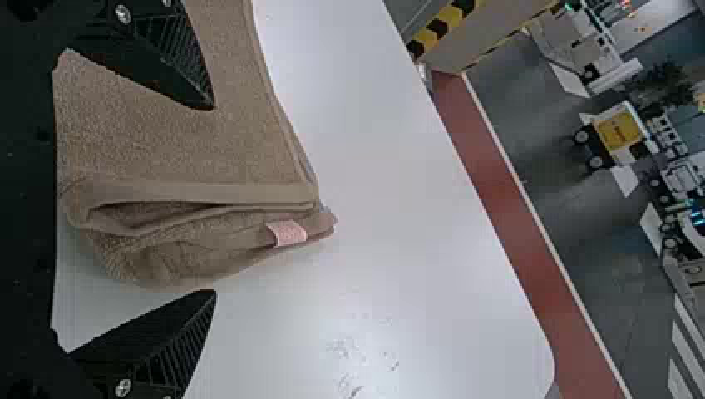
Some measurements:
Measured from the camera, the farther of the spot at pixel 483,19 and the spot at pixel 369,157 is the spot at pixel 483,19.
The camera sees the spot at pixel 431,195 at a depth of 0.44 meters.
The range from the camera to the spot at pixel 664,125 is 11.11 meters.
Of the spot at pixel 170,270 and the spot at pixel 532,167, nearest the camera position is the spot at pixel 170,270.
